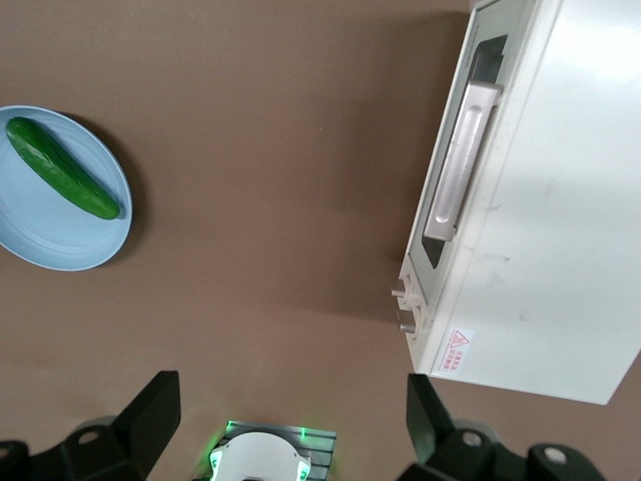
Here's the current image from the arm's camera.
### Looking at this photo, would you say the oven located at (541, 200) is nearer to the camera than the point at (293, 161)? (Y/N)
Y.

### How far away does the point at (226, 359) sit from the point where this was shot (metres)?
I'd say 0.642 m.

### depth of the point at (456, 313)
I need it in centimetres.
That's 35.5 cm.

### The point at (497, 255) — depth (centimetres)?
Its depth is about 33.0 cm.

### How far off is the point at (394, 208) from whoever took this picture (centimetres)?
It's 53.4 cm away.

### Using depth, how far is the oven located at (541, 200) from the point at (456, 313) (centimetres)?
Just about 12.1 cm.

